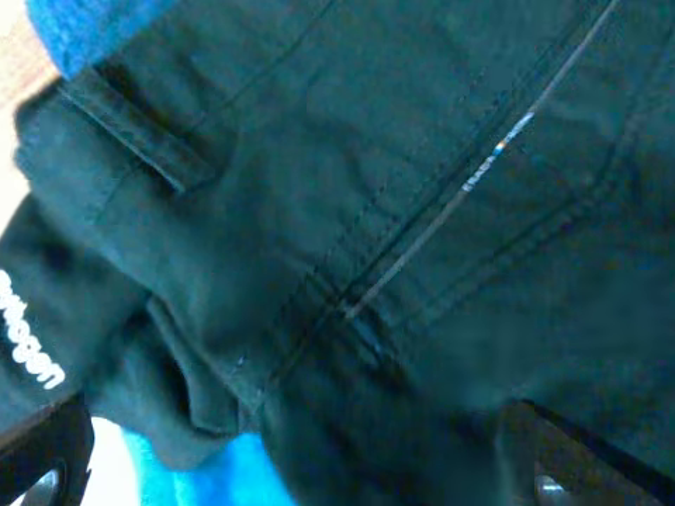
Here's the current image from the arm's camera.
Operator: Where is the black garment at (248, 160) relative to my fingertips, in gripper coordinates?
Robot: 1.9 cm to the left, 3.6 cm up and 7.5 cm forward.
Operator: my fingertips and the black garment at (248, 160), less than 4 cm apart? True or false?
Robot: False.
